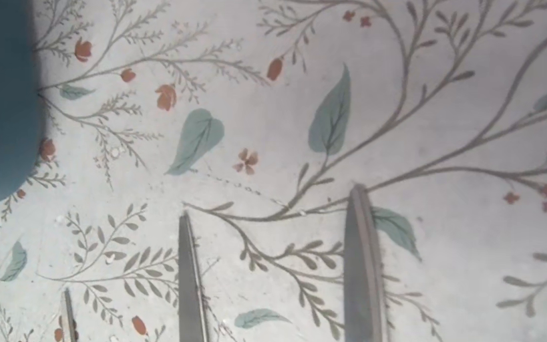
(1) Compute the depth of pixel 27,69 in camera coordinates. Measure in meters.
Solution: About 0.216 meters.
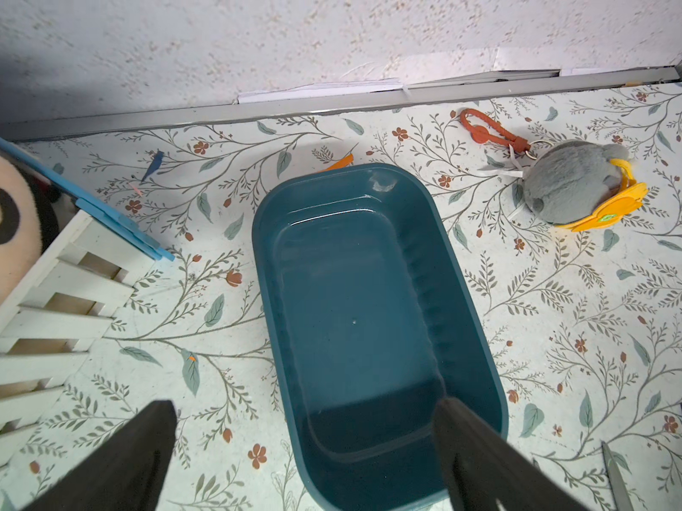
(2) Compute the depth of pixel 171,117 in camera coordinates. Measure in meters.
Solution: About 0.312 meters.
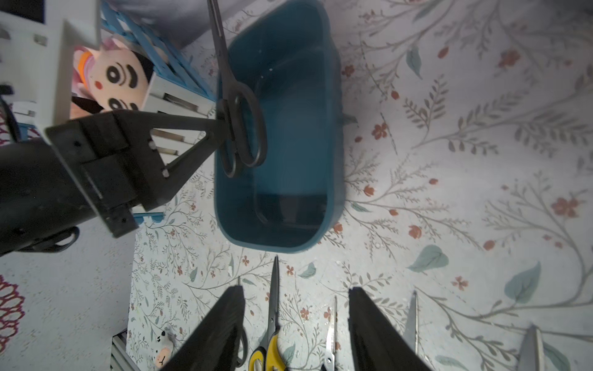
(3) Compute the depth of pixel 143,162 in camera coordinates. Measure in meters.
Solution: About 0.138 meters.
